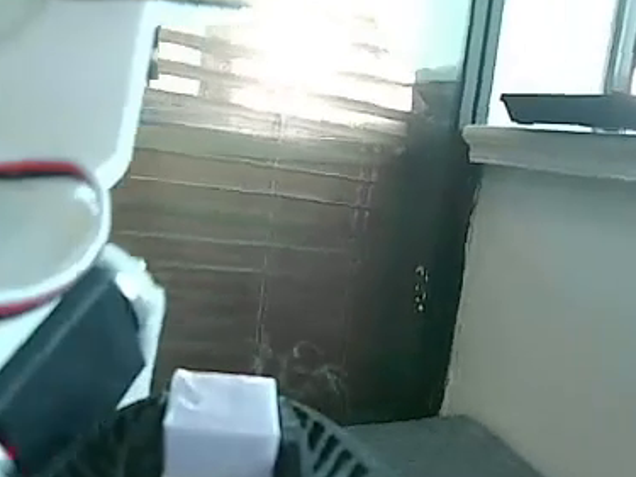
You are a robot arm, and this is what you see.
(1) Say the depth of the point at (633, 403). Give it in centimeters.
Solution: 56 centimeters
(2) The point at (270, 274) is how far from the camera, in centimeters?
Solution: 68 centimeters
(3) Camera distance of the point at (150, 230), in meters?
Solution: 0.62 meters
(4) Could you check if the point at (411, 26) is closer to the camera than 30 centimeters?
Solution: no
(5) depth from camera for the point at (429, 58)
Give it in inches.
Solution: 28 inches
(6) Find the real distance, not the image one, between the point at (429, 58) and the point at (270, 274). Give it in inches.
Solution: 10 inches
